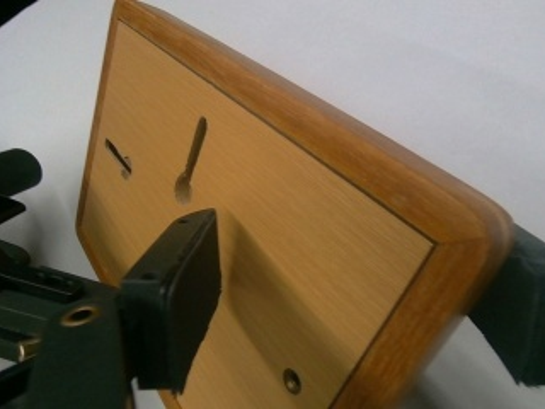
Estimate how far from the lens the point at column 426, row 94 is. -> 0.182 meters
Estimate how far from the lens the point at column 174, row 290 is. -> 0.066 meters
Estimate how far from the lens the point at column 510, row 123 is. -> 0.158 meters
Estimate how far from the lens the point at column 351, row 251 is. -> 0.081 meters
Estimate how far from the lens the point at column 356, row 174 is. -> 0.079 meters
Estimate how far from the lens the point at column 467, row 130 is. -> 0.164 meters
